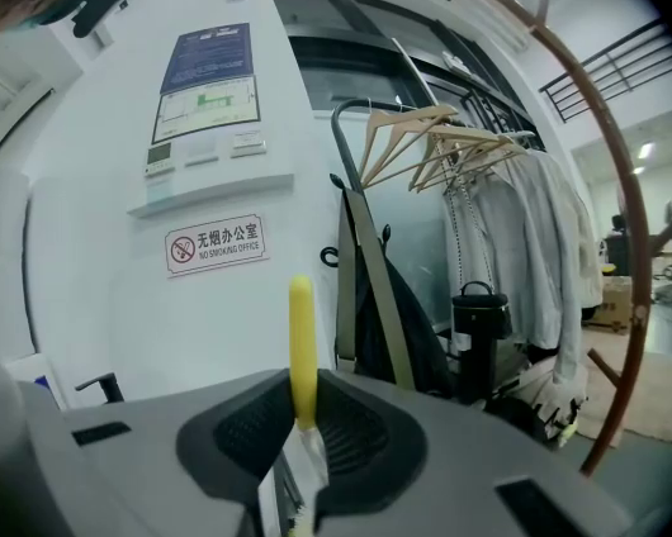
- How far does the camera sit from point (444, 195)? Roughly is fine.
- It's roughly 78 cm from the lens.
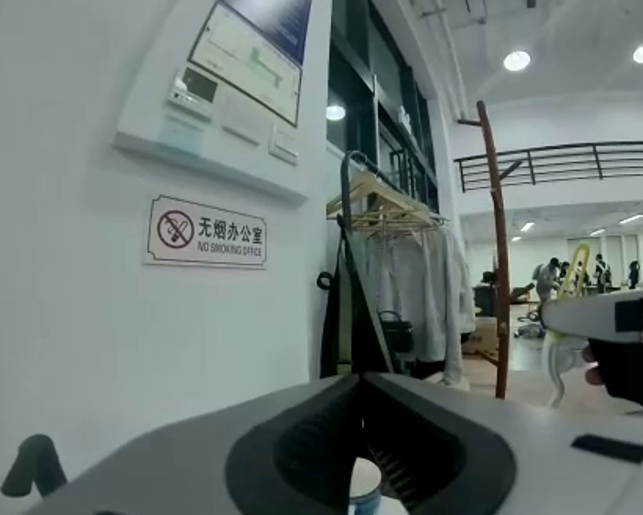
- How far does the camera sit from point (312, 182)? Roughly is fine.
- It's roughly 63 cm from the lens.
